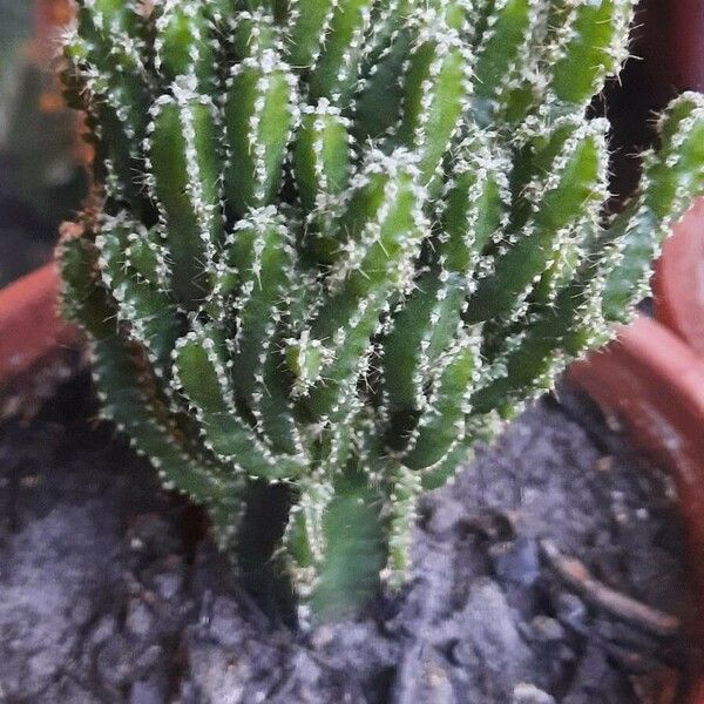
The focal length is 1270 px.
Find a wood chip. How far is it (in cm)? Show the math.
Position in the image: (608, 594)
Edges: (540, 546), (675, 634)
Span in pixels = √((675 − 540)² + (634 − 546)²) = 161 px
Physical span ≈ 3.2 cm
Depth = focal length × physical span ÷ span in pixels = 1270 × 3.2 ÷ 161 = 25.2 cm
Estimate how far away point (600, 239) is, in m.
0.213
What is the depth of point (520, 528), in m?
0.267
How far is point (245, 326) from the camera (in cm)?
19.7
